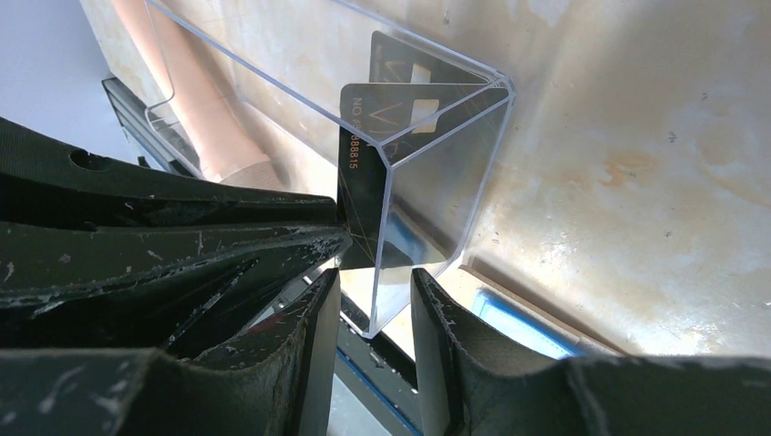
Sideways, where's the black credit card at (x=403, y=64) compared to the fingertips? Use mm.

11 mm to the right

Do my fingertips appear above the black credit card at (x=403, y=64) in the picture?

no

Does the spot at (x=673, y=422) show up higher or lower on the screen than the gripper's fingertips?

lower

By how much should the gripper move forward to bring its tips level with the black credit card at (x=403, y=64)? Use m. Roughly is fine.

0.07 m

